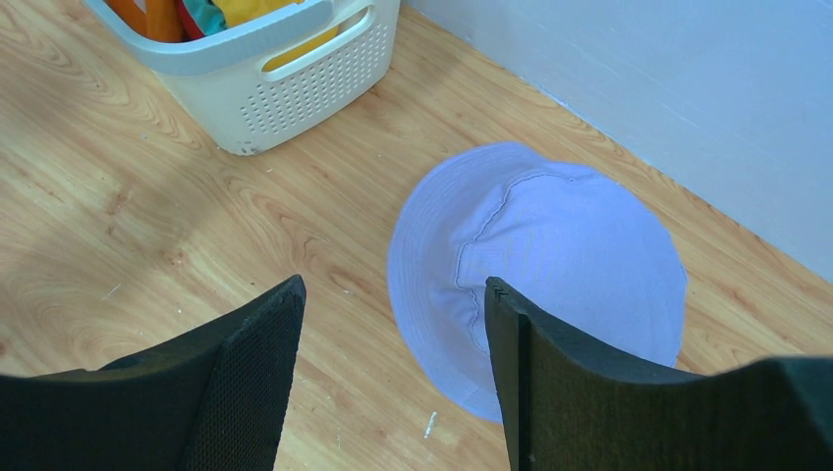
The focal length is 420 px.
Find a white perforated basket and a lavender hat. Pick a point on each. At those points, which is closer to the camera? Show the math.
White perforated basket: pixel (255, 107), depth ≈ 38.8 cm
Lavender hat: pixel (516, 216), depth ≈ 24.8 cm
Comparison: 24.8 < 38.8
Closer: lavender hat
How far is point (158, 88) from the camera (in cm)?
49.0
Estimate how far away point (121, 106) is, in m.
0.48
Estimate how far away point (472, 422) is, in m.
0.42
